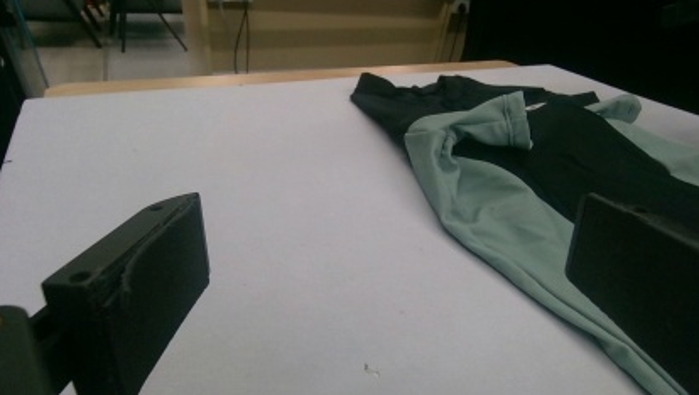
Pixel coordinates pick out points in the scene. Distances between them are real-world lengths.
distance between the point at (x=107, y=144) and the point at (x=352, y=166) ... 19.6 centimetres.
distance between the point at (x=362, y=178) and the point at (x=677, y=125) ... 47.7 centimetres.
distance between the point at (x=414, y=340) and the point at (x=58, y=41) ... 361.0 centimetres.
